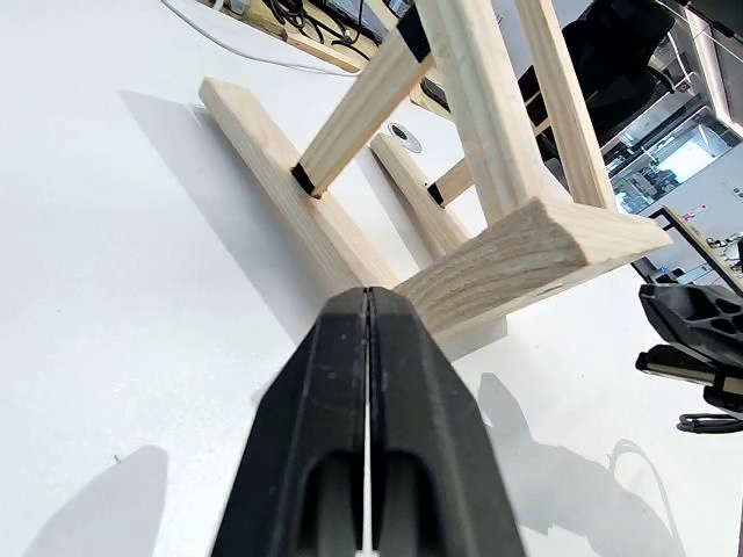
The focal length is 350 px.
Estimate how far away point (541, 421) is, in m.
0.291
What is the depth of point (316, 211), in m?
0.229
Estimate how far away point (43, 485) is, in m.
0.114
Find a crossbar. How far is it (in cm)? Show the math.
Pixel: (354, 115)
Edge pixels: (348, 89), (388, 118)
Apparent span = sqrt((388 - 348)^2 + (118 - 89)^2) = 49 px
Real span: about 3.0 cm
Distance = focal length * real span / apparent span = 350 * 3.0 / 49 = 21.4 cm
